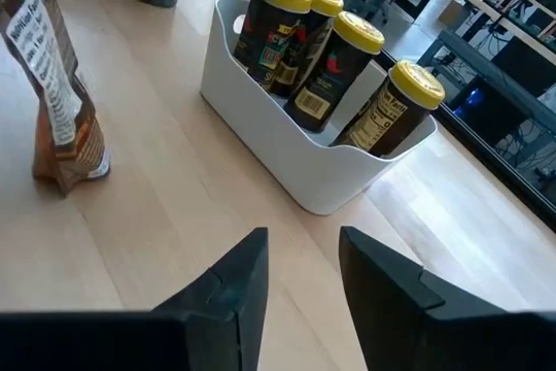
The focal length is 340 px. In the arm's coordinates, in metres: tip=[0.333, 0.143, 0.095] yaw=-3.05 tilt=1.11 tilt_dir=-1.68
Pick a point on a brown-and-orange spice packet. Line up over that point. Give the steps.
Brown-and-orange spice packet: at (70, 161)
Spot straight below the gripper: (222, 340)
Gap right in the image ≈ -0.105 m
Gap up in the image ≈ 0.077 m
Image right, in the arm's axes = (cos(yaw), sin(yaw)) = (cos(-3.05), sin(-3.05)) = (-0.996, -0.091)
Image up, in the arm's axes = (-sin(yaw), cos(yaw)) = (0.091, -0.996)
Move = gap right × image right + gap up × image up = -0.105 × (-0.996, -0.091) + 0.077 × (0.091, -0.996) = (0.112, -0.067) m
New position = tip + move = (0.333, 0.143) + (0.112, -0.067) = (0.445, 0.076) m
Distance to move = √(0.112² + (-0.067)²) = 0.131 m
Lined up before moving (within 0.02 m)? 0.131 ≥ 0.02, so no
